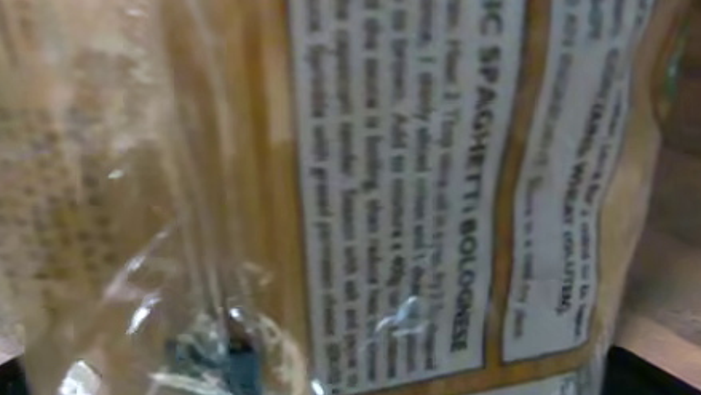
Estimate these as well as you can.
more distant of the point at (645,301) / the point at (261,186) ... the point at (645,301)
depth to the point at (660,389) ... 3 inches
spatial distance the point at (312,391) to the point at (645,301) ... 3 inches
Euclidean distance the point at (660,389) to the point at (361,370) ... 2 inches
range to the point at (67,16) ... 2 inches
